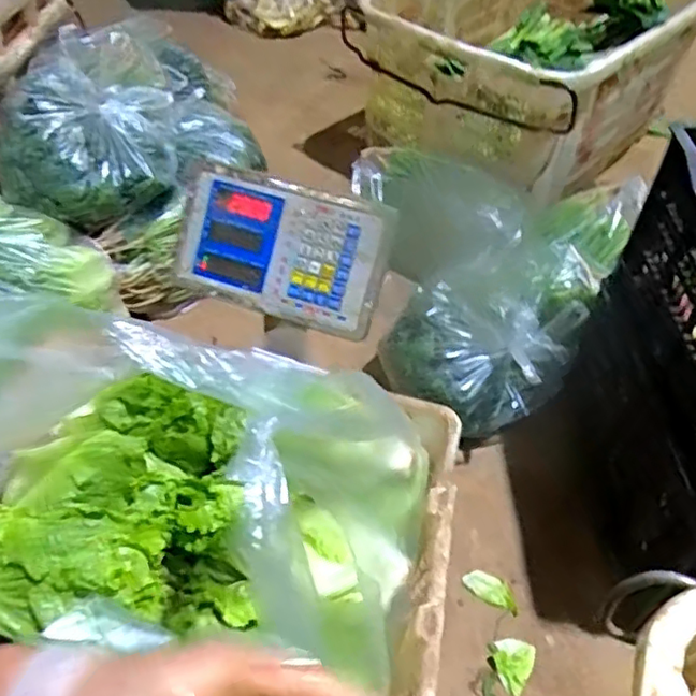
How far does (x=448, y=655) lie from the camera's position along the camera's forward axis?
806 mm

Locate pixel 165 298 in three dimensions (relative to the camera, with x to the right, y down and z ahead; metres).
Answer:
(-0.305, -0.084, 1.111)

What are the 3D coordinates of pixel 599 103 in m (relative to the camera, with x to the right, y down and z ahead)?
(0.436, -0.424, 1.186)

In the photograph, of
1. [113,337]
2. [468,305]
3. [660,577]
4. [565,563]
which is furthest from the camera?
[468,305]

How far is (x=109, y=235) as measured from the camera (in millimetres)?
1036

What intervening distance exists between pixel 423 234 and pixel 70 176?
64.1cm

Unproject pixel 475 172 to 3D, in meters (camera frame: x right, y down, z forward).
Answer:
(0.241, -0.334, 1.288)

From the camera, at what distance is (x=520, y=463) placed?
97.5 centimetres

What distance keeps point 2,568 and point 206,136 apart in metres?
0.839

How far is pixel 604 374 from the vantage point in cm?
89.5

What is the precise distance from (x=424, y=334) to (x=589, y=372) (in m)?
0.223

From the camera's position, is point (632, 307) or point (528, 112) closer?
point (632, 307)

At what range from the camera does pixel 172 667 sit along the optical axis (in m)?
0.279

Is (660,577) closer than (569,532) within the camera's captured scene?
Yes

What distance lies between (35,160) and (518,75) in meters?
0.752

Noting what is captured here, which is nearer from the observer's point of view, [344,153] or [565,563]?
[565,563]

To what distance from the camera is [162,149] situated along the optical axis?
1.037 m

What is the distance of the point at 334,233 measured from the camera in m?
0.728

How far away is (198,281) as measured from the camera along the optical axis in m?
0.769

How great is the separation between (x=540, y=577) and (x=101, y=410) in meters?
0.573

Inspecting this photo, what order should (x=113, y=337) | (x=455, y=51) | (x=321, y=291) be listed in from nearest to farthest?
1. (x=113, y=337)
2. (x=321, y=291)
3. (x=455, y=51)

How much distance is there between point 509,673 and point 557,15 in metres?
1.485

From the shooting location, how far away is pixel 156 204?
104.7cm
